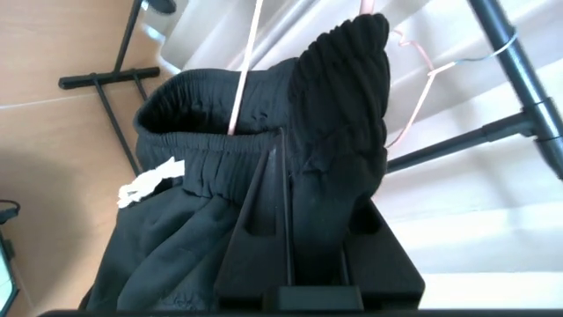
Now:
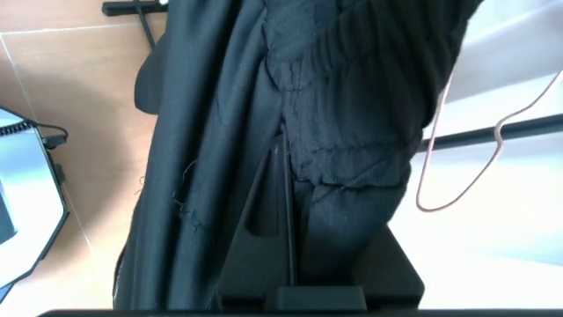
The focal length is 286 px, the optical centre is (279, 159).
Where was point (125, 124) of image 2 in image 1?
[83, 190]
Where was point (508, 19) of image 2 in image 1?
[401, 73]
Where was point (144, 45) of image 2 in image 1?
[101, 113]
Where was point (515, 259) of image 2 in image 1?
[456, 270]
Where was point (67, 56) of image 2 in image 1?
[21, 130]
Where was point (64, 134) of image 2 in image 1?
[16, 207]
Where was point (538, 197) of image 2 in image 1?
[458, 212]
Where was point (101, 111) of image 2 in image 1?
[57, 180]
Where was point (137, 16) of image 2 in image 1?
[94, 87]
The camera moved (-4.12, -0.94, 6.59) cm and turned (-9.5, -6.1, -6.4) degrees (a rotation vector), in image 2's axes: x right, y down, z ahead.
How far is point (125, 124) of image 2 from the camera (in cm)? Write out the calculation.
Same point in image 1: (83, 190)
Lens distortion: small
With the camera's turn undone = (83, 190) rotated by (9.5, 6.1, 6.4) degrees = (125, 123)
Parallax in y = 123 - 124 = -1 px, too small to triangulate
Estimated depth ≈ 98.3 cm
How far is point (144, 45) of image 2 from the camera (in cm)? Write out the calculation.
Same point in image 1: (101, 113)
Lens distortion: small
With the camera's turn undone = (101, 113) rotated by (9.5, 6.1, 6.4) degrees = (142, 49)
Parallax in y = 49 - 45 = 4 px, too small to triangulate
Estimated depth ≈ 104.1 cm
